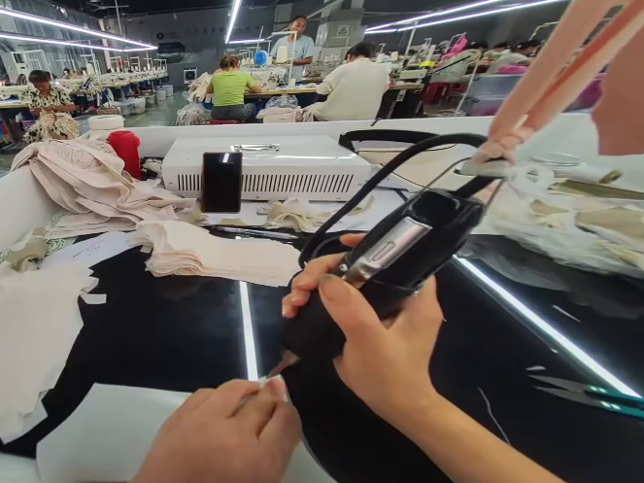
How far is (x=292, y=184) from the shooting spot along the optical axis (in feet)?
2.176

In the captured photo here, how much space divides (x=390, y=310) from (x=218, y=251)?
0.769 ft

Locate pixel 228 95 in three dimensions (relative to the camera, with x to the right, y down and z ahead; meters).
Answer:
(-0.708, -1.723, 2.513)

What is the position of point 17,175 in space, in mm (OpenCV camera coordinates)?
(-497, -143, 353)

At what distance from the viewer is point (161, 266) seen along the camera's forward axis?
0.357m

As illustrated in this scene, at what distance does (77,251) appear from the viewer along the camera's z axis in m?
0.374

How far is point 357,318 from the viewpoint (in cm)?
19.6

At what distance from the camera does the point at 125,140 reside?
543 millimetres

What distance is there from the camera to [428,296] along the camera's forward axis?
23.9 centimetres

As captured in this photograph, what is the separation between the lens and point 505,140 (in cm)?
16.4

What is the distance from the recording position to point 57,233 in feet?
1.317

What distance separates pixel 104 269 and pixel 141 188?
8.91 inches

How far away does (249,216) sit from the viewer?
58.5 cm

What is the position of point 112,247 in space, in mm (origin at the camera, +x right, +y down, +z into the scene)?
(-304, 24, 402)
